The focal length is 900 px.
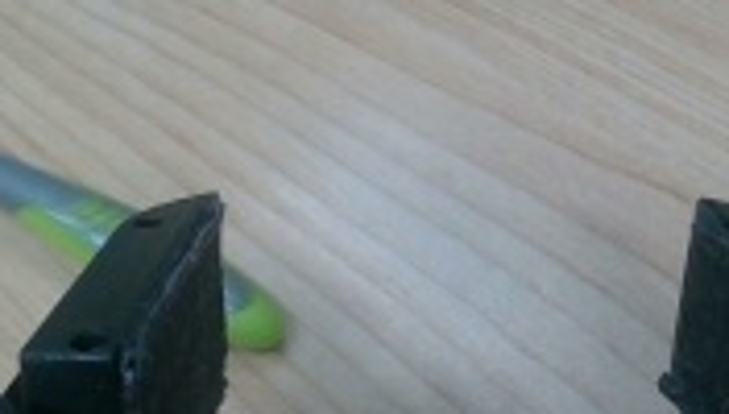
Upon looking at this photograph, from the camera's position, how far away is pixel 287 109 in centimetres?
16.5

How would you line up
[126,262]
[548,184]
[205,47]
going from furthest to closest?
1. [205,47]
2. [548,184]
3. [126,262]

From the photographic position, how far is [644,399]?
0.423 feet

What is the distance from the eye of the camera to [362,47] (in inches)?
6.78

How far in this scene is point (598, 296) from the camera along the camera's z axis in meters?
0.139

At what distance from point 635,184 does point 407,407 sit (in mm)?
54

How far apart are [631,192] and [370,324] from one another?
0.160 feet

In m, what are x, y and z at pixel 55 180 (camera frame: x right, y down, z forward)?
(-0.051, -0.004, 0.148)

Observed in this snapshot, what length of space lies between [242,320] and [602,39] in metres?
0.086

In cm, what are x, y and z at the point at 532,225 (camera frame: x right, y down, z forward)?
(2.7, 0.3, 14.7)

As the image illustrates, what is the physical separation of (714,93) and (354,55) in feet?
0.215

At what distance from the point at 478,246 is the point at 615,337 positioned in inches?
1.01

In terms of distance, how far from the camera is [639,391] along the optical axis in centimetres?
13.0

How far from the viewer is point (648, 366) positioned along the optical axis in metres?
0.132

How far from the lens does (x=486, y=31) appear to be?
172 millimetres

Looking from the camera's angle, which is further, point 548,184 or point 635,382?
point 548,184

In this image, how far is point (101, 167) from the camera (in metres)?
0.161

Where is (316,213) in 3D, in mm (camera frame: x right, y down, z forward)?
(-8, 1, 152)

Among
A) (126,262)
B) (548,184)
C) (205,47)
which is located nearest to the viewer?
(126,262)

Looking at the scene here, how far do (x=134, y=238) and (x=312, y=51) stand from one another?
0.092m

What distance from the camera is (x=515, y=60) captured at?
0.548ft

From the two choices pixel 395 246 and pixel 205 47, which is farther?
pixel 205 47
